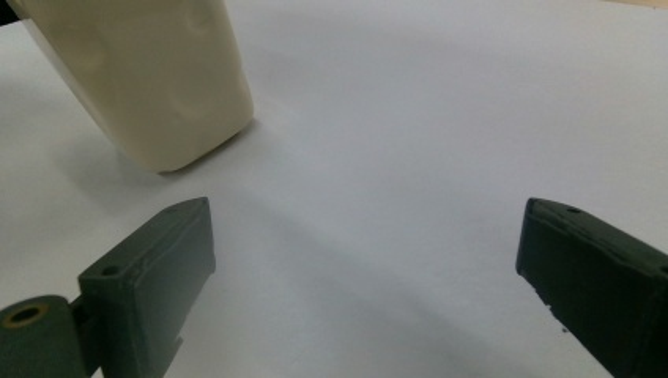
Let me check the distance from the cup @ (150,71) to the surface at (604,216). Approx. 21.9cm.
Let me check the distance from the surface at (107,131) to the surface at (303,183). Approx. 10.9cm.
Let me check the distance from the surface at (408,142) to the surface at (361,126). Approx. 3.3cm.
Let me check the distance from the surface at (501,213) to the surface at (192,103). Approx. 16.6cm.
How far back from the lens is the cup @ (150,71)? Approx. 15.8cm.
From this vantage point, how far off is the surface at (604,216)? Approx. 15.4cm.
